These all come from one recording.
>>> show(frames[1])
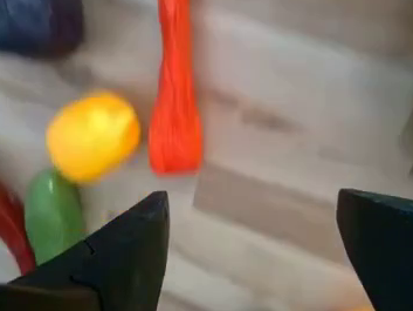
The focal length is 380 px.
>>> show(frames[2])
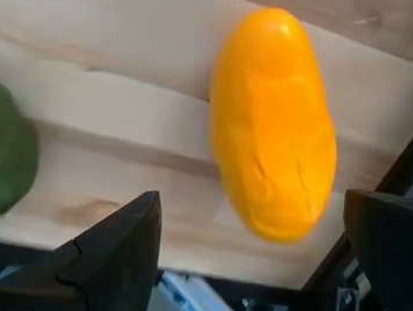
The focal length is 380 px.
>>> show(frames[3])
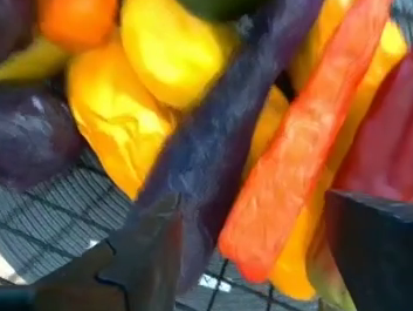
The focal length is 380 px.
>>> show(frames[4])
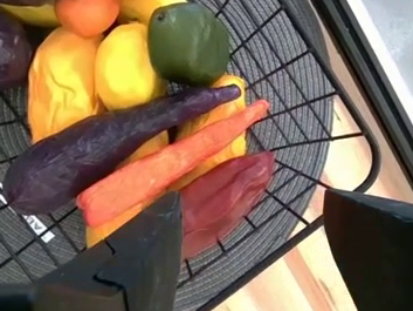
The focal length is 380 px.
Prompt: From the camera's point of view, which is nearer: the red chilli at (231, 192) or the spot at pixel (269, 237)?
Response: red chilli at (231, 192)

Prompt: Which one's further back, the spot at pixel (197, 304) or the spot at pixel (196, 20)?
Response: spot at pixel (197, 304)

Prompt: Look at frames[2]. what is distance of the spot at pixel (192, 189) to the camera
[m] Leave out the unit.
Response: 0.225

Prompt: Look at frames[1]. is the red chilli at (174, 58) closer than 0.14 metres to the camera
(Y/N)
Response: N

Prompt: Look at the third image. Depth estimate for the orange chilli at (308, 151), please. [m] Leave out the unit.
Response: 0.150

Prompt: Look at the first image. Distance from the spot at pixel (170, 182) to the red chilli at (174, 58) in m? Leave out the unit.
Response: 0.094

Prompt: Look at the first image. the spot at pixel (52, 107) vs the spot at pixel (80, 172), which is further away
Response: spot at pixel (52, 107)

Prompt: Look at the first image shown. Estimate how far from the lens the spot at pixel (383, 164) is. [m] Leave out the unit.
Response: 0.211

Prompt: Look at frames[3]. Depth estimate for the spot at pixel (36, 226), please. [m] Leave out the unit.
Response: 0.270

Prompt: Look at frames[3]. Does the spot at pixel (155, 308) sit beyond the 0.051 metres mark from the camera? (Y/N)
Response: Y

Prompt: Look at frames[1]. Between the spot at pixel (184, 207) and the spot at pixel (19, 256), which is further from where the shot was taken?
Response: spot at pixel (19, 256)

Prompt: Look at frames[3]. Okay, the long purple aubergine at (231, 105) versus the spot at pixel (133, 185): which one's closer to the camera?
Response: long purple aubergine at (231, 105)

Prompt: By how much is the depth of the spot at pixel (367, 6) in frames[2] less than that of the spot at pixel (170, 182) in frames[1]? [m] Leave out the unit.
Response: 0.098

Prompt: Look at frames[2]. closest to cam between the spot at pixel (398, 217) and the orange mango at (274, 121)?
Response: spot at pixel (398, 217)

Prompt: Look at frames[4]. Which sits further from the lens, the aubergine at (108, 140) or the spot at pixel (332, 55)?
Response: spot at pixel (332, 55)

